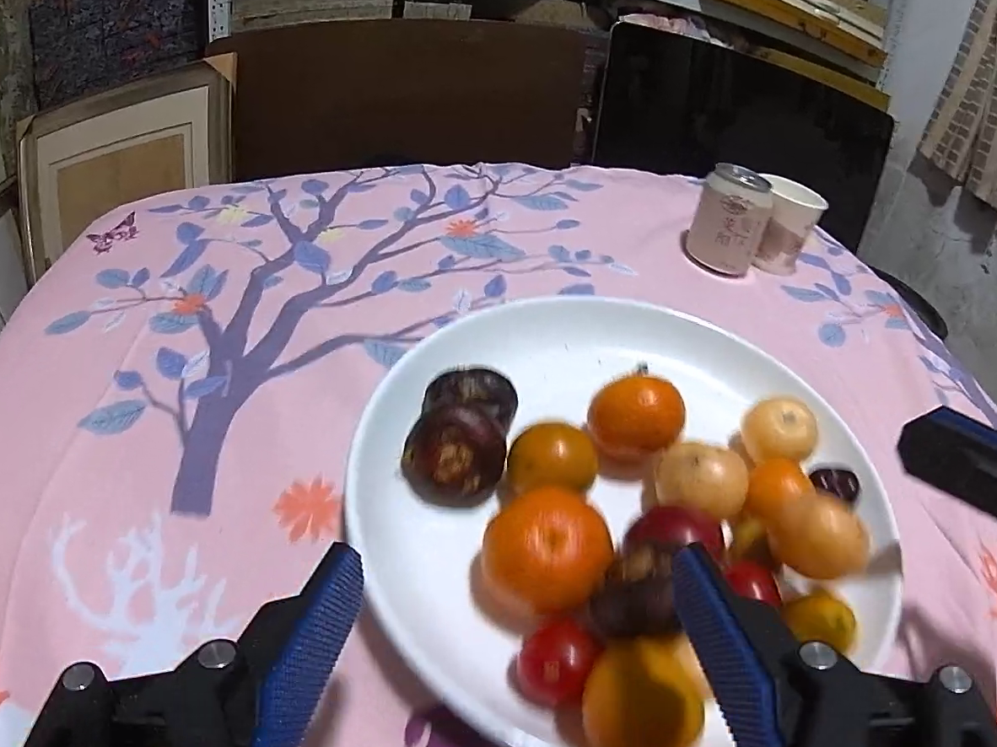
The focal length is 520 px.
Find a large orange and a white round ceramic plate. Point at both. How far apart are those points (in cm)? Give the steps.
Large orange: pixel (549, 547), depth ≈ 16.7 cm
White round ceramic plate: pixel (558, 349), depth ≈ 29.1 cm
Offset in the image plane ≈ 8.3 cm
Depth offset = 29.1 - 16.7 = 12.4 cm
Total distance = sqrt(offset in the image plane^2 + depth offset^2) = sqrt(8.3^2 + 12.4^2) = 14.9 cm
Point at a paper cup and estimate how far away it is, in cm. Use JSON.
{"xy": [798, 208], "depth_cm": 39.0}
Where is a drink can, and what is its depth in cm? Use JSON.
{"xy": [732, 216], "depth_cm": 38.6}
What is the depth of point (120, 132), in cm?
80.3
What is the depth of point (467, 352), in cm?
26.3
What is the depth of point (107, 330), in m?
0.278
